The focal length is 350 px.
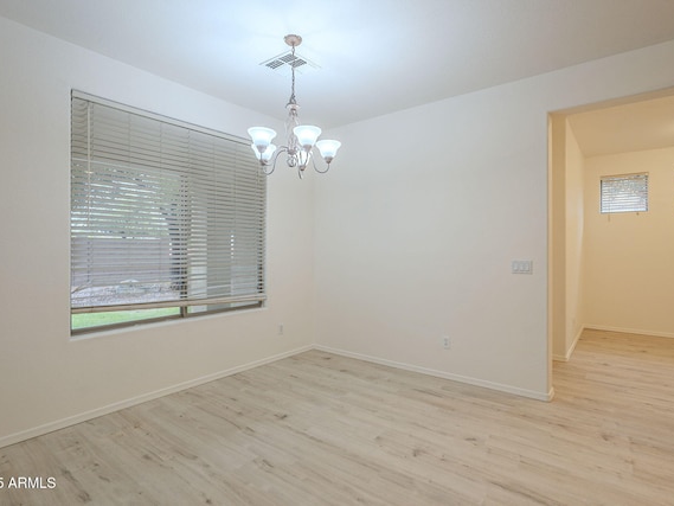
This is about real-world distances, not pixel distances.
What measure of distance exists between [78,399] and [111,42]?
277cm

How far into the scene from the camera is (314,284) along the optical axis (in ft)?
15.8

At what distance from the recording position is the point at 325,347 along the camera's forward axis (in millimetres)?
4708

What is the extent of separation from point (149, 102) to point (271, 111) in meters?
1.30

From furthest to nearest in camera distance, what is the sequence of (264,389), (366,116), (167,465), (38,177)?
(366,116)
(264,389)
(38,177)
(167,465)

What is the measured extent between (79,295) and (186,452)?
1.52 m

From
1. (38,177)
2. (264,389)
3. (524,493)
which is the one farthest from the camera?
(264,389)

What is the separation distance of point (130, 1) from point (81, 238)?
1.75m

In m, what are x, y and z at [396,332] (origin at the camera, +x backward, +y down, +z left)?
(-4.05, 0.93, -0.70)

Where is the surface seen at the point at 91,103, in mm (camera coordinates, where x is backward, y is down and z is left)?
(-2916, -1212, 1988)

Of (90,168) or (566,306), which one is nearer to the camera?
(90,168)

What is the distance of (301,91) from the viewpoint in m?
3.51

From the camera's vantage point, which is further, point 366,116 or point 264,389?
point 366,116

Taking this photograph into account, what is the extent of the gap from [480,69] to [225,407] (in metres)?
3.68

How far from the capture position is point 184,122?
3488mm

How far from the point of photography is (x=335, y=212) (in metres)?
4.60

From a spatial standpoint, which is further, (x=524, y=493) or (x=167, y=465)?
(x=167, y=465)

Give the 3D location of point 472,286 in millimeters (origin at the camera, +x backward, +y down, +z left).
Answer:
(-3498, 339, -1376)

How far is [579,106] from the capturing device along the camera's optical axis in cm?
293

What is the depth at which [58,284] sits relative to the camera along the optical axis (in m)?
2.72

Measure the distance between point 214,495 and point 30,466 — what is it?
1.28 m

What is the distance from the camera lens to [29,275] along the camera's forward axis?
8.51ft

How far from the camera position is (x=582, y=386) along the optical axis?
3.36m
